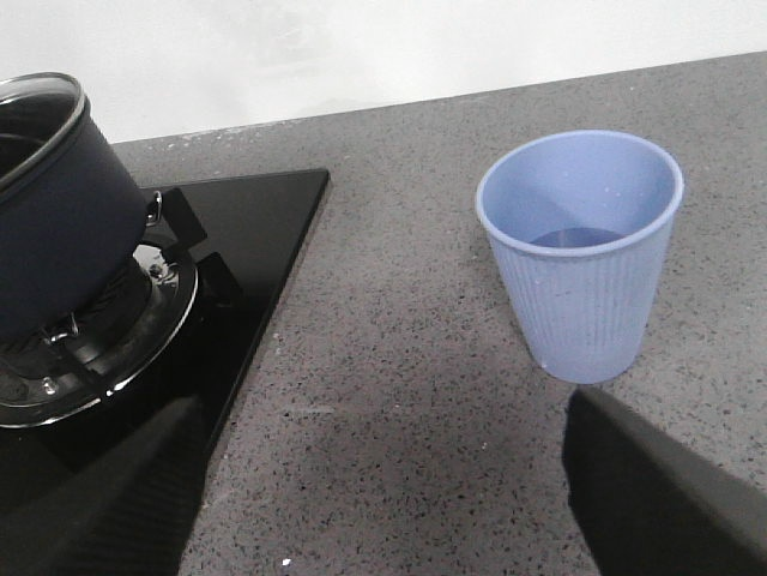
- To help a person at the camera spot the pale-blue ribbed cup, should I tell them it's left or right of the metal-rimmed lid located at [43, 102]?
= right
- If I widen the canvas only on the side where the metal-rimmed lid lies relative to the gripper, do I extend the right or left edge?
= left
- Would pushing the pale-blue ribbed cup toward the gripper mean moving it leftward in the camera's view?
= yes
